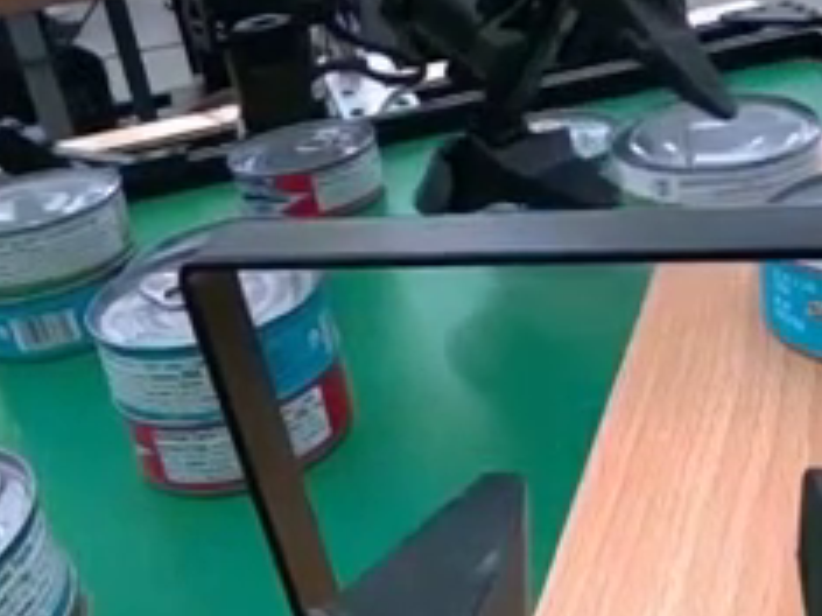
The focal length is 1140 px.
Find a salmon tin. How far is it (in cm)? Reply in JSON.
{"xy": [302, 169], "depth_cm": 63.9}
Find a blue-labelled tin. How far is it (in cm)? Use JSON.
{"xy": [33, 327], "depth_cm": 52.9}
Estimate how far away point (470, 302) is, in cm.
52.6
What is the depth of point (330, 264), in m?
0.129
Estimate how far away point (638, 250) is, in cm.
12.1
